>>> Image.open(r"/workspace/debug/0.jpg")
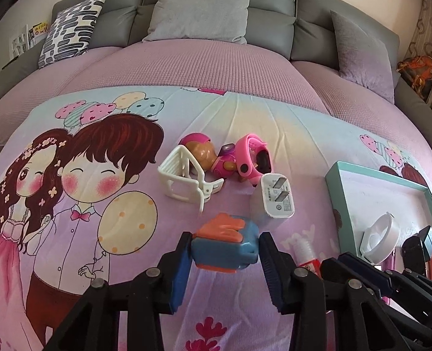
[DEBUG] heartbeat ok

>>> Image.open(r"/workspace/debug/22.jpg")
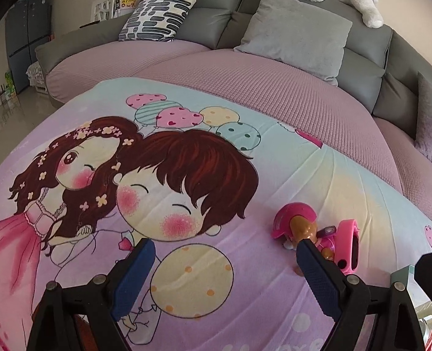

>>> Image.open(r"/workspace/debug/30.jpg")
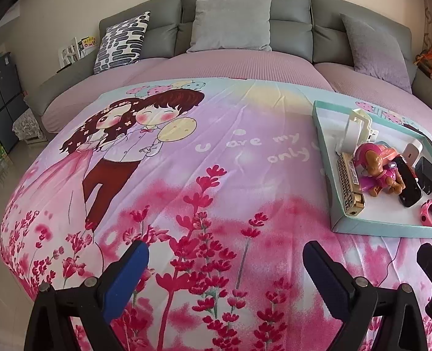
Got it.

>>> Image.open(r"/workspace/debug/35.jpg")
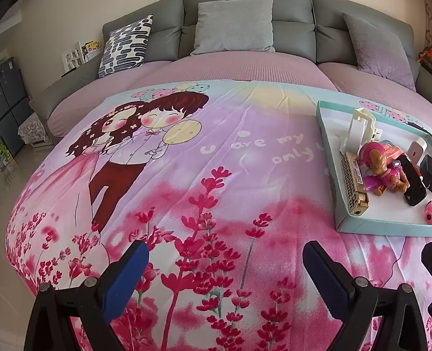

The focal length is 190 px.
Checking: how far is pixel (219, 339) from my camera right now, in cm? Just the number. 9.8
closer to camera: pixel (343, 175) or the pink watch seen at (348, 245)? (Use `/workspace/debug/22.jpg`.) pink watch seen at (348, 245)
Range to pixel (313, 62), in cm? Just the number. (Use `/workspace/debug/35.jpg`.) 79.3
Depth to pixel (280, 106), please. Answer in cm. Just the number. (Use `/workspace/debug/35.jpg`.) 32.2
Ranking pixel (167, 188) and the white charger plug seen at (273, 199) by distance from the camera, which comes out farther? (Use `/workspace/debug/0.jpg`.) pixel (167, 188)
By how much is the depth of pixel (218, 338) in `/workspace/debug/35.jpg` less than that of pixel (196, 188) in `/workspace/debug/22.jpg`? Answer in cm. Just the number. 7.9
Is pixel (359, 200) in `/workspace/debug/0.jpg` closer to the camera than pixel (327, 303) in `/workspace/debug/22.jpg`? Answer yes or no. No
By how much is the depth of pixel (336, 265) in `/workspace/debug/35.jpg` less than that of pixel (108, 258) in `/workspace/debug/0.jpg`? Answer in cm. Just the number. 6.4
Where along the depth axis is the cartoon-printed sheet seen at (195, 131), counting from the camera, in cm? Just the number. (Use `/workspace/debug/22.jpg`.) 23.1
